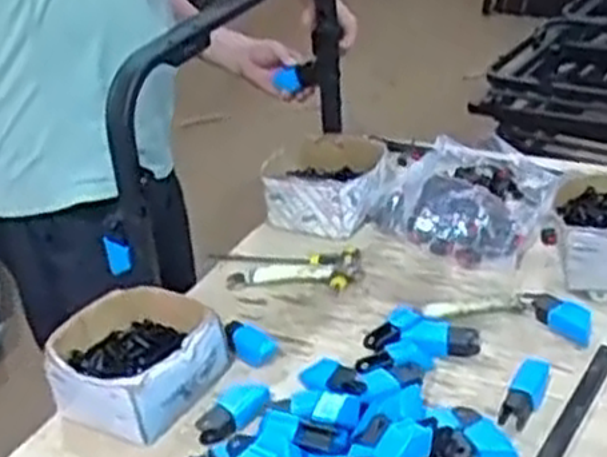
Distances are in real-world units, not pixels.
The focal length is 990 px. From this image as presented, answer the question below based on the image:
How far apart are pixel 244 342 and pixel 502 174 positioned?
0.45m

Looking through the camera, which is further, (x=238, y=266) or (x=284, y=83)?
(x=284, y=83)

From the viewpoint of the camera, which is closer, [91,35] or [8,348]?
[91,35]

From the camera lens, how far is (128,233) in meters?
1.18

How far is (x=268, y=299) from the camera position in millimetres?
1233

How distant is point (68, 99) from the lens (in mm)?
1352

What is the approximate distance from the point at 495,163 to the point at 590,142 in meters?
1.22

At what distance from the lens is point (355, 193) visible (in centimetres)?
132.8

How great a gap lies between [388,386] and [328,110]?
0.68 m

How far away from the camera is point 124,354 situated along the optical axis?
3.663ft

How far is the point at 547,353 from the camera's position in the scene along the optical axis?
105.7 cm

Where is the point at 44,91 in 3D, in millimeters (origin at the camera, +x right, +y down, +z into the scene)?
(-344, -182, 1356)

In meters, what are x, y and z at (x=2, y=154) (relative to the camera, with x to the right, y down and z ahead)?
(-0.418, -0.103, 1.419)

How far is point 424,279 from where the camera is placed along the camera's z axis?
48.26 inches

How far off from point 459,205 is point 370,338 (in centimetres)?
28.8

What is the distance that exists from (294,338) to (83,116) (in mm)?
450

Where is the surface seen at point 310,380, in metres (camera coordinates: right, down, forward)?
(0.007, 0.161, 1.050)

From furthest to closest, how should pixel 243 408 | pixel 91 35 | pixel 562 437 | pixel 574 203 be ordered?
pixel 91 35, pixel 574 203, pixel 243 408, pixel 562 437

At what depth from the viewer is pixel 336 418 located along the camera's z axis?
941mm

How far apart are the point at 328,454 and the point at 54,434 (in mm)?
329

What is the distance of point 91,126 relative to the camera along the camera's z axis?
1.35 metres

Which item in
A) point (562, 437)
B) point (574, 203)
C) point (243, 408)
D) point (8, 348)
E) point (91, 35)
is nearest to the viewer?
point (562, 437)

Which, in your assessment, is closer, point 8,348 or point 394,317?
point 394,317
